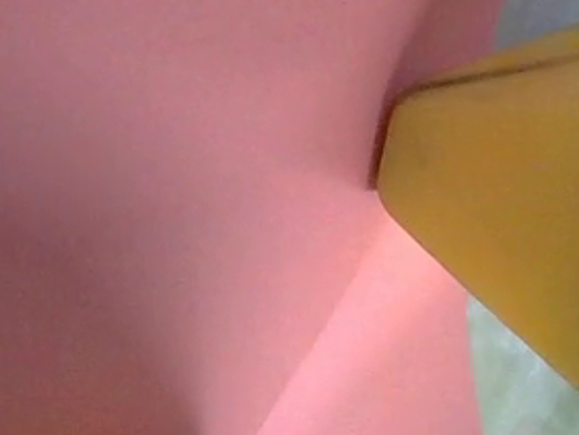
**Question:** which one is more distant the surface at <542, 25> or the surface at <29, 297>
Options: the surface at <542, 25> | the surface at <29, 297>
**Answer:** the surface at <542, 25>

